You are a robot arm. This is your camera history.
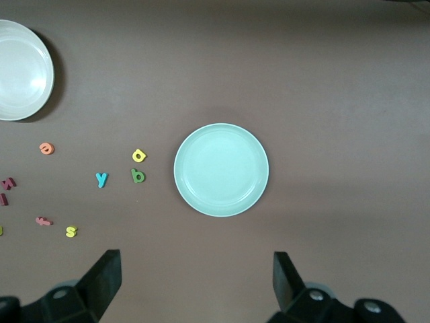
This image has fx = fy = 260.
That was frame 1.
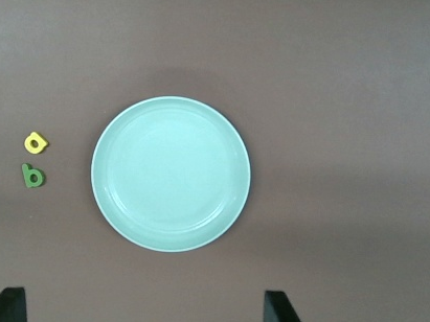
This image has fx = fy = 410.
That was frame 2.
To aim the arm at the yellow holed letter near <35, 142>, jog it 17.1 centimetres to the left and 2.9 centimetres up.
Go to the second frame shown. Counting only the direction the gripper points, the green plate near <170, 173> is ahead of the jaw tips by 36.3 centimetres.
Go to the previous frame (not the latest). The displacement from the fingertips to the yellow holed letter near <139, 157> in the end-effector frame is 15.6 centimetres to the left, 2.4 centimetres up and 41.7 centimetres forward.
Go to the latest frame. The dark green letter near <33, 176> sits 41.8 centimetres from the gripper's fingertips.
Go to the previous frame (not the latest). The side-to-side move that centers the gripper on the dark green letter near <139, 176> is 15.7 centimetres to the left.
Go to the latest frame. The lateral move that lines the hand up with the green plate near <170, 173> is 0.9 centimetres to the right.
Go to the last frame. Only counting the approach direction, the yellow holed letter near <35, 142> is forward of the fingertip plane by 37.9 centimetres.
